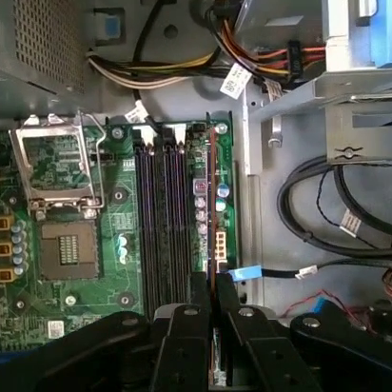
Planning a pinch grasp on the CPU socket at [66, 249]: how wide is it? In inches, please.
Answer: 1.5 in.
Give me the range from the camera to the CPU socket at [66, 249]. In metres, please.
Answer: 0.265 m.
